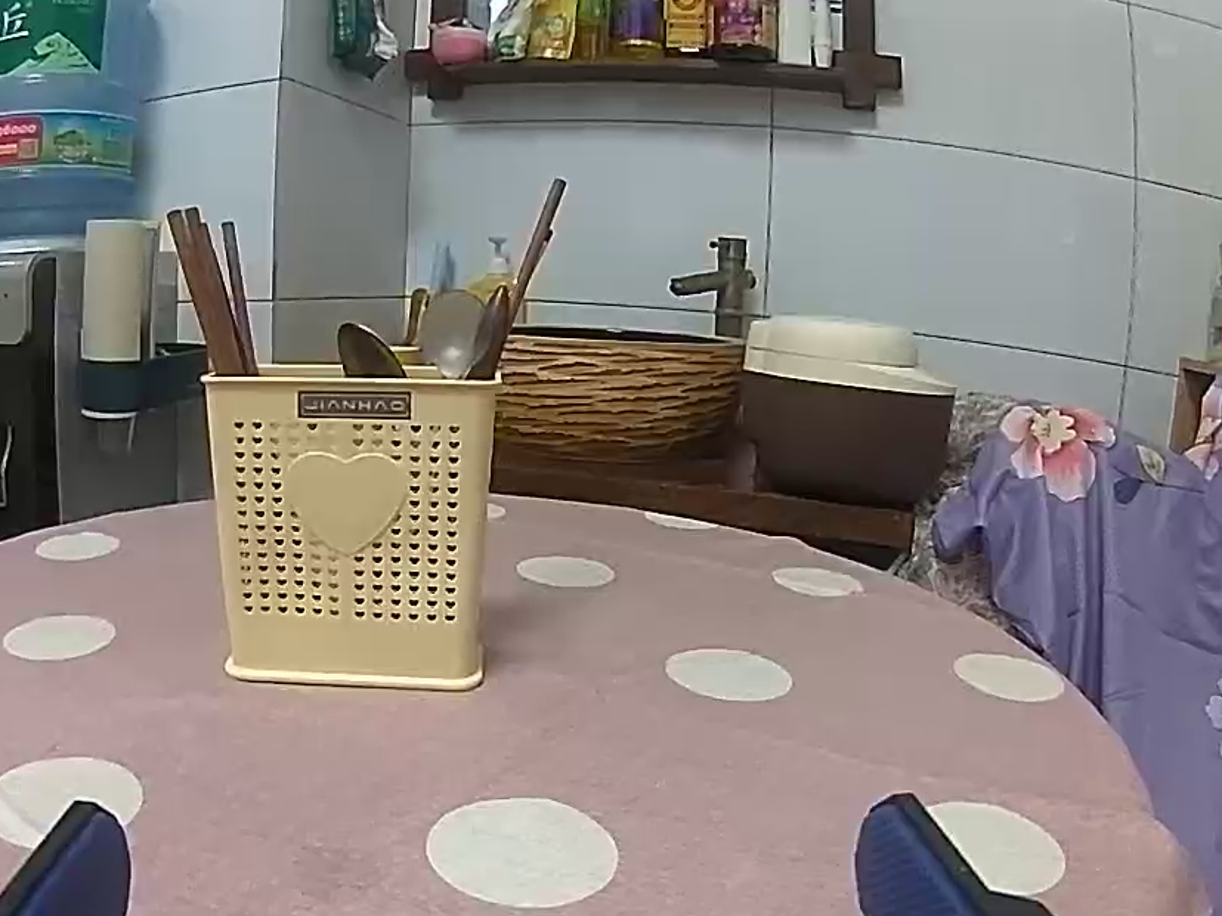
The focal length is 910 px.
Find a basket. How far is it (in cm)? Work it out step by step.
Location: (355, 538)
Endpoints: (217, 518), (484, 531)
Size in the image = √((484 − 217)² + (531 − 518)²) = 267 px
Physical size ≈ 13.1 cm
Depth = focal length × physical size ÷ size in the image = 910 × 13.1 ÷ 267 = 44.6 cm
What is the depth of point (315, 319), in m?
1.234
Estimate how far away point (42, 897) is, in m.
0.084
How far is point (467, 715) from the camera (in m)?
0.430
